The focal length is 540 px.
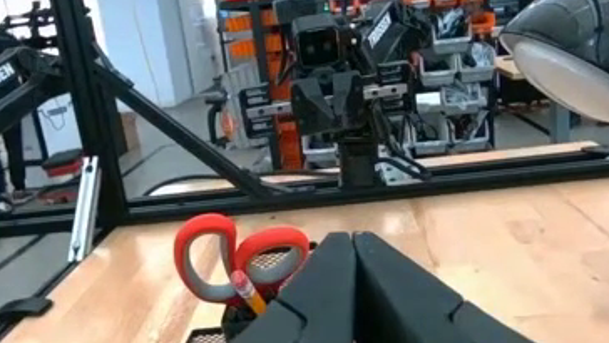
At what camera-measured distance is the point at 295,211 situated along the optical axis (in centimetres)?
73.6

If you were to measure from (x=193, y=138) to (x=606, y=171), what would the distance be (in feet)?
1.816

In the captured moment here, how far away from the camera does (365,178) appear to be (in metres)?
0.746

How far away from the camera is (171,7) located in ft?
15.567

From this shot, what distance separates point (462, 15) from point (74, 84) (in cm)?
174.6

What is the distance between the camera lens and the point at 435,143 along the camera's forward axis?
2216 mm

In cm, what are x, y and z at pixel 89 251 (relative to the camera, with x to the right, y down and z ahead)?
(-27.8, 10.3, 69.6)

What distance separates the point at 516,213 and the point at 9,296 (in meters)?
2.405

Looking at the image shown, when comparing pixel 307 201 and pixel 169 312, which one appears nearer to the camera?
pixel 169 312

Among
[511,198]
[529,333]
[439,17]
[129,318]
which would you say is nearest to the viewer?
[529,333]

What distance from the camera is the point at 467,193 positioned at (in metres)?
0.721

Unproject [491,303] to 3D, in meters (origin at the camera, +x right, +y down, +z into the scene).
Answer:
(0.160, 0.113, 0.469)

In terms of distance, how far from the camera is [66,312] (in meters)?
0.545

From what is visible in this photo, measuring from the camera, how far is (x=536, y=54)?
0.379 m

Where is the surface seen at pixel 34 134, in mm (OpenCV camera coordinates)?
(-1894, -259, 3743)

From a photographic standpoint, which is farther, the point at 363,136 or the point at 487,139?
the point at 487,139

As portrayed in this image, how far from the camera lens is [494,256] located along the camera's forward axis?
1.791 ft

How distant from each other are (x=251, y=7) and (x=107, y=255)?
6.709 ft

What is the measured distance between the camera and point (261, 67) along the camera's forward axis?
258.7 centimetres

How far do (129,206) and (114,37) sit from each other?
4.346 metres

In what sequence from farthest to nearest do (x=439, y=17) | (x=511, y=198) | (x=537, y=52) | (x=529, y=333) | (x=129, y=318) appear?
(x=439, y=17) > (x=511, y=198) > (x=129, y=318) > (x=529, y=333) > (x=537, y=52)

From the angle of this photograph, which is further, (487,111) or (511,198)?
(487,111)

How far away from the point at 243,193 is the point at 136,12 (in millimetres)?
4366
